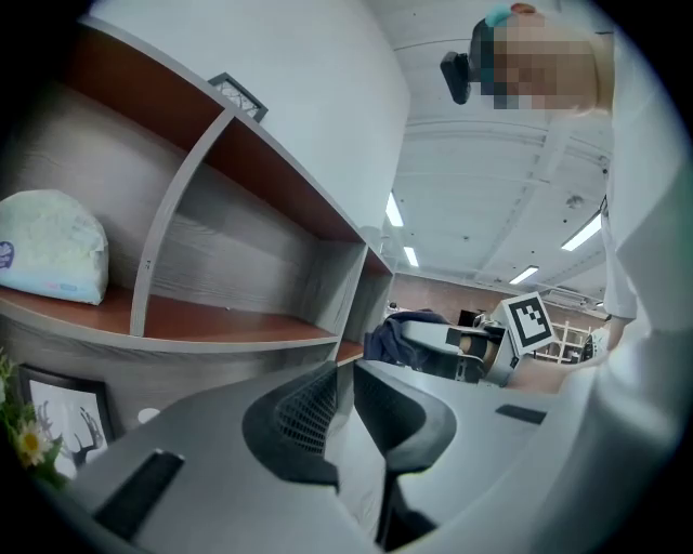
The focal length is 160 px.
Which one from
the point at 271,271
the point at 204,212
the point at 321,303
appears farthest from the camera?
the point at 321,303

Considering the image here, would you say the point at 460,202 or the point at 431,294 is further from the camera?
the point at 431,294

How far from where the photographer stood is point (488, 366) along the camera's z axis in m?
0.13

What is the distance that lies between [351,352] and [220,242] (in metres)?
0.41

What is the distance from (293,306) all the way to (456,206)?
8.776 feet

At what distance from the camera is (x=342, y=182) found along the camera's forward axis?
1.425ft

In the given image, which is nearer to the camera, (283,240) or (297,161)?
(297,161)

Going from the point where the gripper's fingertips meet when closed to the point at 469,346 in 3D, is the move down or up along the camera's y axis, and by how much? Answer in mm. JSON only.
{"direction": "down", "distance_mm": 25}

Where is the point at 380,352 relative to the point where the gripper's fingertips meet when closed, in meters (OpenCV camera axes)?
(0.041, 0.056, 0.115)

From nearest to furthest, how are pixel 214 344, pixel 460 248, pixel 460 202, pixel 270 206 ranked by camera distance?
pixel 214 344 < pixel 270 206 < pixel 460 202 < pixel 460 248

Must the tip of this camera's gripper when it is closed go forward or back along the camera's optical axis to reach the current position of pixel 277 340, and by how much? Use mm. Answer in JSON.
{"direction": "forward", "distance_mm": 94}

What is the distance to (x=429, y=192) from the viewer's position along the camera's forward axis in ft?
6.63

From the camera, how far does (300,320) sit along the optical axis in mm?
354

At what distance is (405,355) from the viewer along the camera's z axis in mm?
196

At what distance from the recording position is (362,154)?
1.593 feet

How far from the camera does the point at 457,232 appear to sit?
102.91 inches

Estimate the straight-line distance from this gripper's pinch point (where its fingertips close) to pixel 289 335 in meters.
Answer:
0.17

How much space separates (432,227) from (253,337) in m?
3.32

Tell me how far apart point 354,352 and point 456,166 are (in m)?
2.17

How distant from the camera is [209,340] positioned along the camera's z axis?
13.0cm

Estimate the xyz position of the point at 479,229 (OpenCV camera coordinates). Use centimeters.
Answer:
(227.3, -83.3, 230.8)

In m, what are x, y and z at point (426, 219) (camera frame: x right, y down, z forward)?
(1.400, -1.053, 2.648)

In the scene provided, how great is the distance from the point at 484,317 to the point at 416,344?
0.364ft

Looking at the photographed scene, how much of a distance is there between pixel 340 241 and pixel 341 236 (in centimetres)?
3.4

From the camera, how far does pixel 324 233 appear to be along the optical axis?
1.175 feet

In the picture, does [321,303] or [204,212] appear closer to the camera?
[204,212]

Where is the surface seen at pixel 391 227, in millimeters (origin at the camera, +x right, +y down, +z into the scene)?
(890, -1021, 3162)
